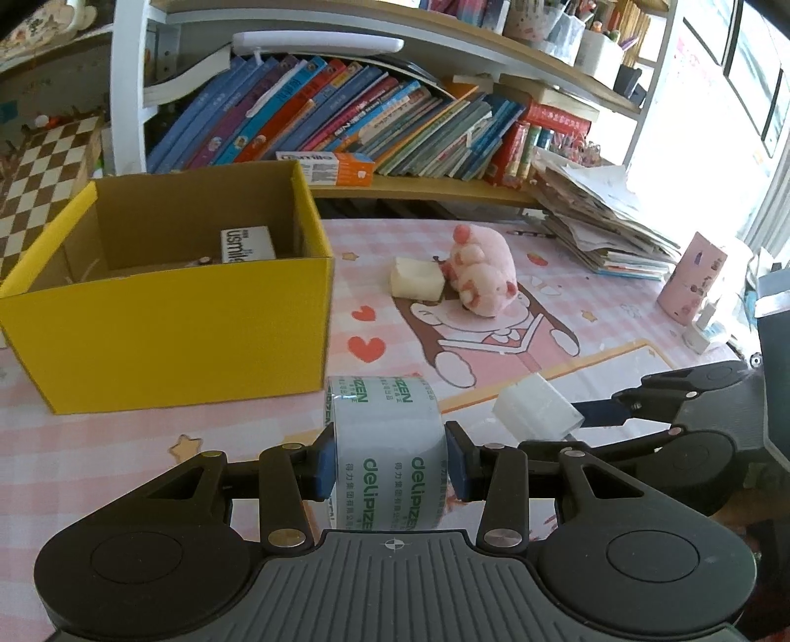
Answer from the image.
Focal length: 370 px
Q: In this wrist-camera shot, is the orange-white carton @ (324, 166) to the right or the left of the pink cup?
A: left
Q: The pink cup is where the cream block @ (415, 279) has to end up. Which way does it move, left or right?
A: right
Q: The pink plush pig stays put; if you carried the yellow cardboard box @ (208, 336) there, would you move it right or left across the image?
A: right
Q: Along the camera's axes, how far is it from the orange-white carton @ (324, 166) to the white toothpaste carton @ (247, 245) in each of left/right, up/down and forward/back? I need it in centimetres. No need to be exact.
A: left 5, down 15, back 14
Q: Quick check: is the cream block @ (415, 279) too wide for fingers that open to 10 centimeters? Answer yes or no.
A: no
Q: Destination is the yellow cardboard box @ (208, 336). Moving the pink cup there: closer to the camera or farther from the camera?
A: closer
